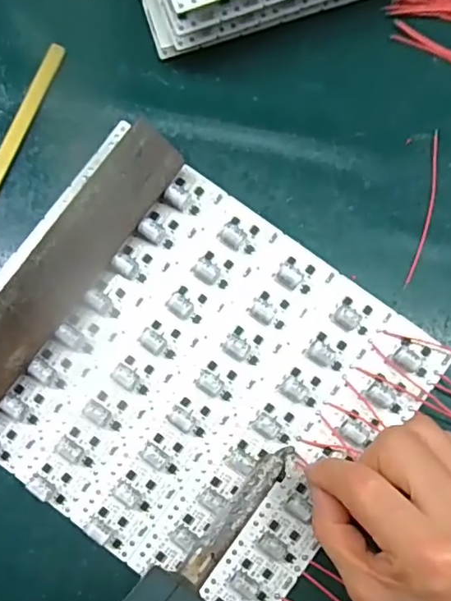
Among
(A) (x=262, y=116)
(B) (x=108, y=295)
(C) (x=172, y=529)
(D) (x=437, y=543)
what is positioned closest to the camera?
(D) (x=437, y=543)

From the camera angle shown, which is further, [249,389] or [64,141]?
[64,141]

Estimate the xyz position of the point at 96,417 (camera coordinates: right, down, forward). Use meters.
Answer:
(-0.071, 0.064, 0.279)

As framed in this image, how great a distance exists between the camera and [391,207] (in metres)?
0.332

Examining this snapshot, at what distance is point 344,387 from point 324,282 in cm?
6.2

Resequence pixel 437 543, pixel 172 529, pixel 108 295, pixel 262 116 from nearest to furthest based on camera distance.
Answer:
pixel 437 543
pixel 172 529
pixel 108 295
pixel 262 116

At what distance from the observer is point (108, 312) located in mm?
304

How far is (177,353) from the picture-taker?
0.300 metres

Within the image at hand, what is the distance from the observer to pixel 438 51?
357mm

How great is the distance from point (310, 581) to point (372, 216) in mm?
212

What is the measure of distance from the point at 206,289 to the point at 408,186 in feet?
0.442

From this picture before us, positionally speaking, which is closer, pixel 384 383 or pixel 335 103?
pixel 384 383

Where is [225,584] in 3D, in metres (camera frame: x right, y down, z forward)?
(0.000, 0.155, 0.268)

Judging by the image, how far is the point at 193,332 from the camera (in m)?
0.304

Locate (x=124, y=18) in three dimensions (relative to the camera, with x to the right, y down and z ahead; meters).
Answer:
(-0.064, -0.170, 0.353)

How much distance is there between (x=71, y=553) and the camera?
27.2 cm

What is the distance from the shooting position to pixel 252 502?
0.232m

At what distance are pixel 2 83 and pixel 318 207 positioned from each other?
207mm

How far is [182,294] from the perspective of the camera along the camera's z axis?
1.010 feet

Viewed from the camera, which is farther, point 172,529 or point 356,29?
point 356,29

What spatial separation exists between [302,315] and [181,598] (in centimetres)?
17.3

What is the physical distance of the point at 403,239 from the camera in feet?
1.074

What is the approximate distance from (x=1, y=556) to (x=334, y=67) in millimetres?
350
